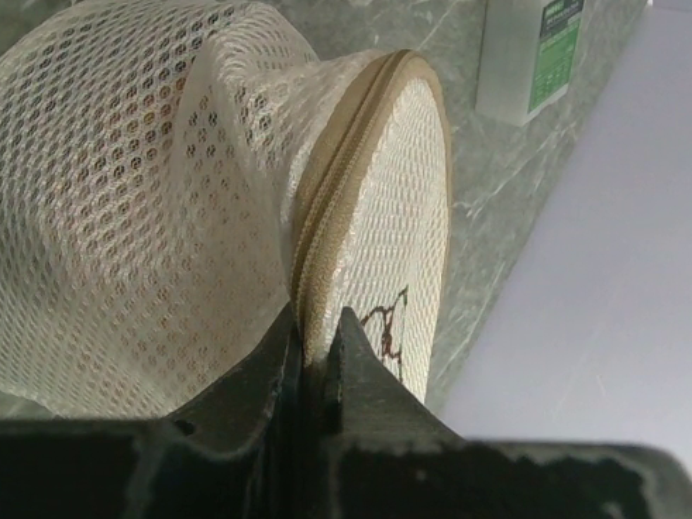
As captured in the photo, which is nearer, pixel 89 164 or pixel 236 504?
pixel 236 504

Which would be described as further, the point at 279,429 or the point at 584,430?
the point at 584,430

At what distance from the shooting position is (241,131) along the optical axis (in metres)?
0.144

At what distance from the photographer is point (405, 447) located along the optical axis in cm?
3.4

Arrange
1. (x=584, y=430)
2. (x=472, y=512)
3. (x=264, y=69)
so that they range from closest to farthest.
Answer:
(x=472, y=512), (x=264, y=69), (x=584, y=430)

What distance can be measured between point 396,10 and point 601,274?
1.611 feet

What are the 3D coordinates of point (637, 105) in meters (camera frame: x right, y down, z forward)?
(0.366, -0.194, 0.752)

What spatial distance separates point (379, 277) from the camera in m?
0.179

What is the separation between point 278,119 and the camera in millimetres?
141

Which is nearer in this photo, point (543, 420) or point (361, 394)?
point (361, 394)

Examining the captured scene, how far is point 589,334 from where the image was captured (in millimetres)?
712

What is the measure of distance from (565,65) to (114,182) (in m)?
0.415

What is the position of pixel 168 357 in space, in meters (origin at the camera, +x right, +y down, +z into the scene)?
(-0.049, 0.027, 0.169)

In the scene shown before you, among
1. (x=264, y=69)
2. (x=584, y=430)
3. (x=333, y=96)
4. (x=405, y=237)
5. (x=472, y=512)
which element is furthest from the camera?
(x=584, y=430)

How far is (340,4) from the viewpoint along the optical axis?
312 millimetres

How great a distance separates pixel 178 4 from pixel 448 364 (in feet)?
1.823

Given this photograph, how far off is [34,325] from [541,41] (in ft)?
1.235

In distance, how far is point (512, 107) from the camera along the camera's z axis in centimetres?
45.5

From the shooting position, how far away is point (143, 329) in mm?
168

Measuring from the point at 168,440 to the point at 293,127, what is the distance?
11.0 cm

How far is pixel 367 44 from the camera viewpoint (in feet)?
1.123

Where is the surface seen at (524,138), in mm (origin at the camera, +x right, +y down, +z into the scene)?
(175, -118, 589)

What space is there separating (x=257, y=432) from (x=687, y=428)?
704 millimetres
